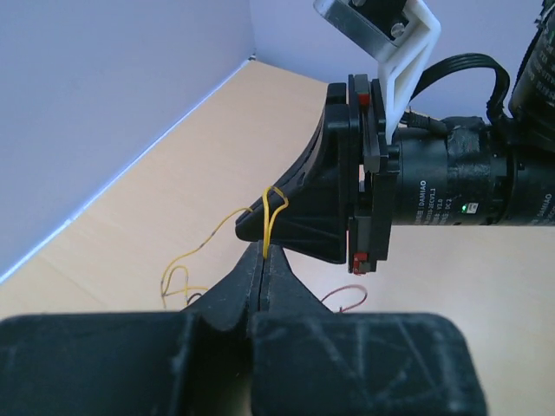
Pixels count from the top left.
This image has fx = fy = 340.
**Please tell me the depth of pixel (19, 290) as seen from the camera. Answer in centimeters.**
Approximately 48.4 cm.

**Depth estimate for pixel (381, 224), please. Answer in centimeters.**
17.7 cm or so.

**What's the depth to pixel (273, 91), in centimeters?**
Estimated at 72.6 cm.

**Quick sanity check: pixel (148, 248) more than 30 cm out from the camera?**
Yes

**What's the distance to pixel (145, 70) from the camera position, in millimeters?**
It's roughly 566 mm from the lens.

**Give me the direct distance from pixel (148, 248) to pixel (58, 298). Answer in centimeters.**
Close to 13.8 cm.

